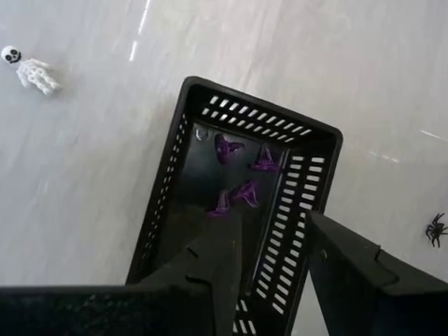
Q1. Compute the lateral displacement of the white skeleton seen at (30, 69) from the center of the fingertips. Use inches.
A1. It's 5.8 inches to the left.

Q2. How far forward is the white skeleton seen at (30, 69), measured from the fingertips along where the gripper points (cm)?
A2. That'd be 10.2 centimeters.

